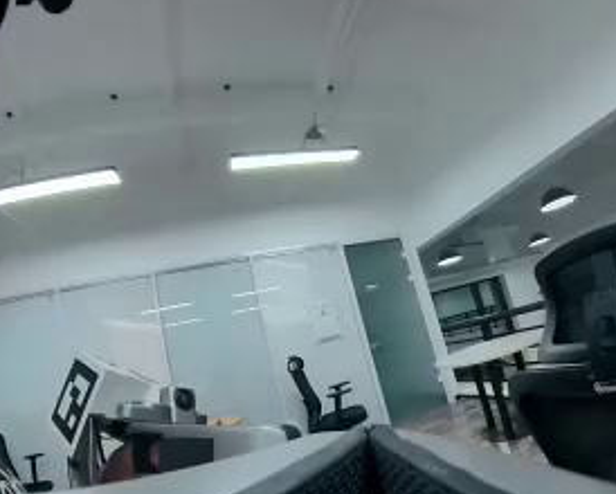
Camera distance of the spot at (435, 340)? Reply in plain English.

The camera is separated from the spot at (435, 340) by 4.14 m.

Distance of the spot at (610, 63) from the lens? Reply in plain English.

The spot at (610, 63) lies at roughly 1.68 m from the camera.

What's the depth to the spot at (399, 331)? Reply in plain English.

The camera sees the spot at (399, 331) at a depth of 4.09 m.

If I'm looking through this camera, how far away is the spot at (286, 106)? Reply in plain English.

The distance between the camera and the spot at (286, 106) comes out to 3.54 m.

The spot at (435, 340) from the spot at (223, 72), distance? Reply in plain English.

The direct distance between the spot at (435, 340) and the spot at (223, 72) works out to 3.94 m.

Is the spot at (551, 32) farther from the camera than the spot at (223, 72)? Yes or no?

no

